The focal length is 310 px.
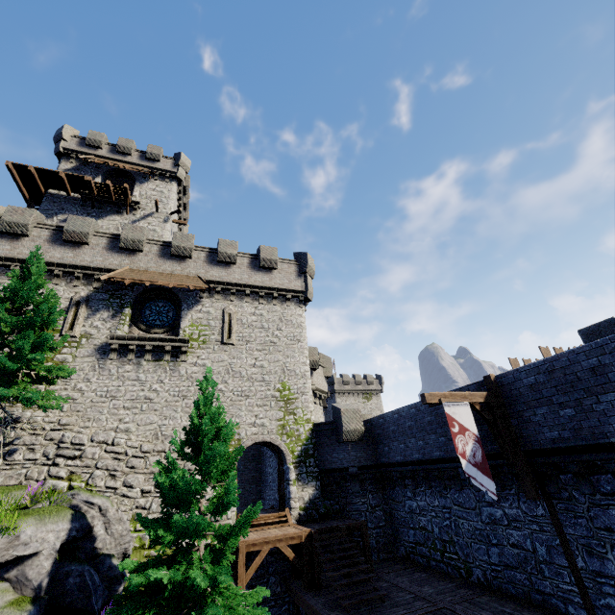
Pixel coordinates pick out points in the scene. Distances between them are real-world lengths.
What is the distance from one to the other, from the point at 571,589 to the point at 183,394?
56.9 feet

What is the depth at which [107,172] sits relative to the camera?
96.3ft

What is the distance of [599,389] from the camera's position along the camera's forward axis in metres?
8.57

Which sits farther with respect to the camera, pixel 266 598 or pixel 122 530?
pixel 266 598

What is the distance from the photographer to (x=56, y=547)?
29.6 ft

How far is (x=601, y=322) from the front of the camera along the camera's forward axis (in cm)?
1212

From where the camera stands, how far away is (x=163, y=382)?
17297 millimetres

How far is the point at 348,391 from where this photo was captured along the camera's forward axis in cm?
5619

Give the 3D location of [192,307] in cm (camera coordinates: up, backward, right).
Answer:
(-3, -1995, -745)

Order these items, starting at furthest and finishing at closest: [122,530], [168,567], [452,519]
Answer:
[452,519] > [122,530] > [168,567]

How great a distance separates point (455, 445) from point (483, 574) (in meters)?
6.80

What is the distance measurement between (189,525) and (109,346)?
505 inches

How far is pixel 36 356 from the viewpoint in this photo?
11.7m

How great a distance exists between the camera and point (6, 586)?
8.18m

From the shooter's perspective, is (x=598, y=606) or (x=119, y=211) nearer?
(x=598, y=606)

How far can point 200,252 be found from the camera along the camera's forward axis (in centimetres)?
2164

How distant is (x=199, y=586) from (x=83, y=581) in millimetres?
5017

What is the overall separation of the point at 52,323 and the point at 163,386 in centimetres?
616

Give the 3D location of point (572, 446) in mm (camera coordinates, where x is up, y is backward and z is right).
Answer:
(-4064, -9000, 7748)

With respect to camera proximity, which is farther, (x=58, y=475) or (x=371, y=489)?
(x=371, y=489)

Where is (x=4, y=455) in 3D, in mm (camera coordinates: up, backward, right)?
(-6412, -13281, -13094)

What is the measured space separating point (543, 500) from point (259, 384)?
14.1 m

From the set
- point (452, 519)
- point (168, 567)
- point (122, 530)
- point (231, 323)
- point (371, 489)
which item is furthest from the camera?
point (231, 323)
